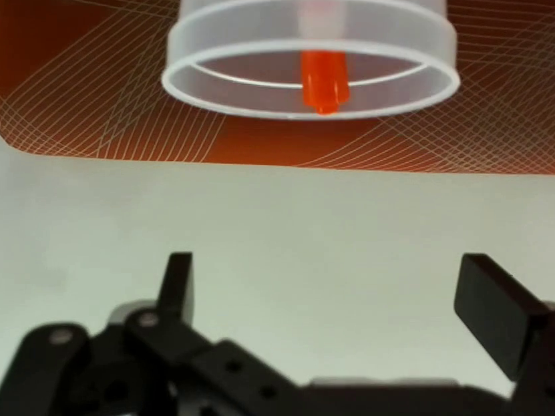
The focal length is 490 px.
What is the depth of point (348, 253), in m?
1.055
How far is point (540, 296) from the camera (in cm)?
109.8
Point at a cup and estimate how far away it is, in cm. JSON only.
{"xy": [241, 27], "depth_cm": 12.3}
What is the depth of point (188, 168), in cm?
100.5
